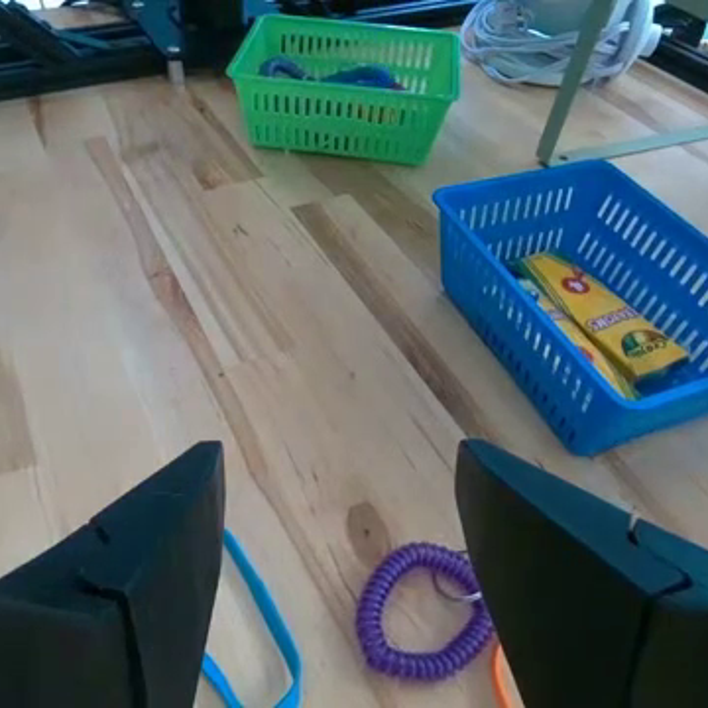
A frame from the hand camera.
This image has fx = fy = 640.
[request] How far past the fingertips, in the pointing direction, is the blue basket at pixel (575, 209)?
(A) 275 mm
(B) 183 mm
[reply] A
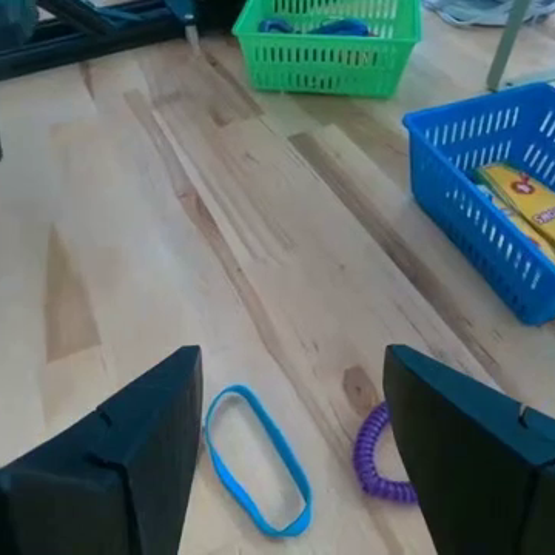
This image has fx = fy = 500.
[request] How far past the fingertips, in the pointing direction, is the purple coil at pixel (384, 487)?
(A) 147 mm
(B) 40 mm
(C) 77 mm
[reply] C
